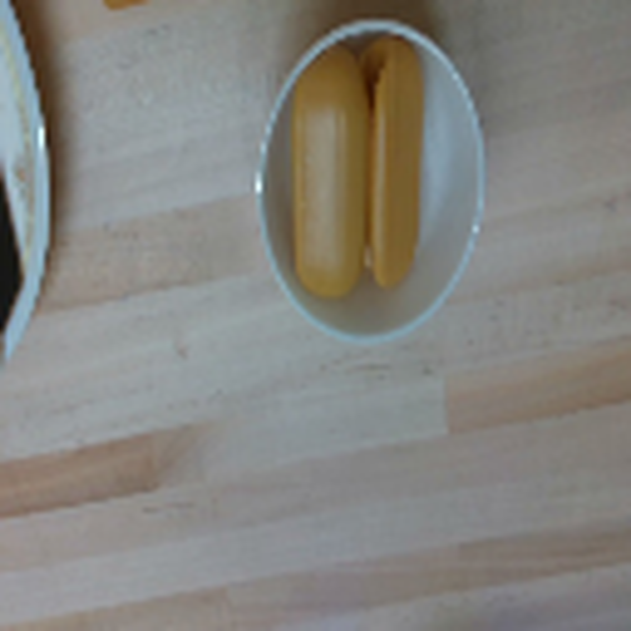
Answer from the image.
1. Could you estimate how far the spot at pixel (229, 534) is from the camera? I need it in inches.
The depth is 17.2 inches.
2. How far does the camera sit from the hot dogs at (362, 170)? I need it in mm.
Somewhere near 303 millimeters.
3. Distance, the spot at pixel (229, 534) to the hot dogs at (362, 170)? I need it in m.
That's roughly 0.234 meters.
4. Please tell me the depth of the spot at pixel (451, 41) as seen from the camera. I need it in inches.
That's 12.8 inches.
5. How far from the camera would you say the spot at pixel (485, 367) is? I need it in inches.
About 15.3 inches from the camera.
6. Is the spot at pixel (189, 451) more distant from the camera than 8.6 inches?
Yep
